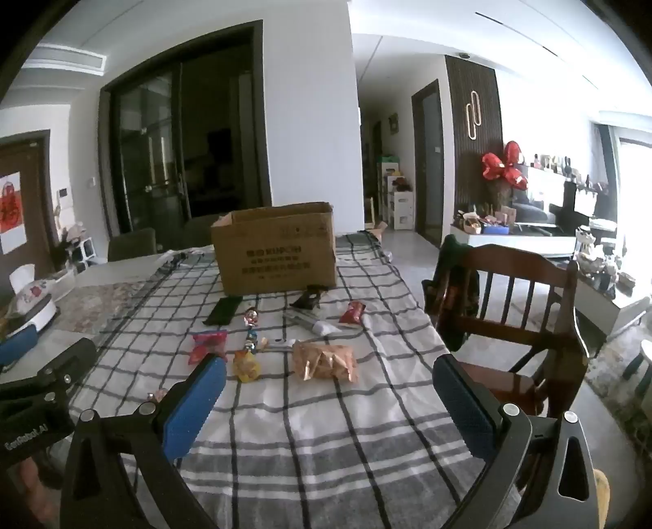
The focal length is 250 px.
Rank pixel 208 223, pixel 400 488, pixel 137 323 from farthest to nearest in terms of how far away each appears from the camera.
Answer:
pixel 208 223, pixel 137 323, pixel 400 488

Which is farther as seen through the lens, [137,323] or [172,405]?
[137,323]

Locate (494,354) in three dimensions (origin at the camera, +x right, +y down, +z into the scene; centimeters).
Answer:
(99.6, 44.8, 123.7)

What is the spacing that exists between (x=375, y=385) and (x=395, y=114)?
15.169ft

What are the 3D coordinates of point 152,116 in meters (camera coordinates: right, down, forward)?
(-1.396, -1.288, 1.281)

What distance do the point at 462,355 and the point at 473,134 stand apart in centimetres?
212.7

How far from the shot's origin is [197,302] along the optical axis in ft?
1.547

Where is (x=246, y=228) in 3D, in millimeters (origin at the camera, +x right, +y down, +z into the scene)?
(-151, -94, 429)

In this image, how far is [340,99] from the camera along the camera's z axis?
50.70 inches

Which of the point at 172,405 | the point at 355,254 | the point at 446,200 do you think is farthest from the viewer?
the point at 446,200

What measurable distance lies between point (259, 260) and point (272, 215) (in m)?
0.152

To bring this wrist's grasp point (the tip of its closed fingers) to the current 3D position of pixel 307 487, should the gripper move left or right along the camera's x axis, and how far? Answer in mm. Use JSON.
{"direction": "left", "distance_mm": 20}

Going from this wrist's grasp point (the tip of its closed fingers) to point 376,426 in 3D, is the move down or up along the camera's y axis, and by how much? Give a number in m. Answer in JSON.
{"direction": "down", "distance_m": 0.107}

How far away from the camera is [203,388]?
81mm

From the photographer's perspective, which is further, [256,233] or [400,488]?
[256,233]

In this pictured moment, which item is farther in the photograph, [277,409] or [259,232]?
[259,232]

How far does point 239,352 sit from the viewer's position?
302 mm

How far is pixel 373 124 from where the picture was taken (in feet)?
13.204

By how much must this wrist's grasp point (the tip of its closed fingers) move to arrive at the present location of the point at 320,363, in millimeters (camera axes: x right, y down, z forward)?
(-12, 57, 140)

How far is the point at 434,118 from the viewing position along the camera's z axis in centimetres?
250.9

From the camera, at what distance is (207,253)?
0.788 metres

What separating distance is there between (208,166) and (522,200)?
10.565ft

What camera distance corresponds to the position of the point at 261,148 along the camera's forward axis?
4.586ft

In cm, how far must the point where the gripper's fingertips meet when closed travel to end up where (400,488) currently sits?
15.1

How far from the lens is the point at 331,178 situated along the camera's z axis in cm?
151.2

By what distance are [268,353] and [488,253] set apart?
1.624 feet

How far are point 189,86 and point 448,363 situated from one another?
2.197 metres
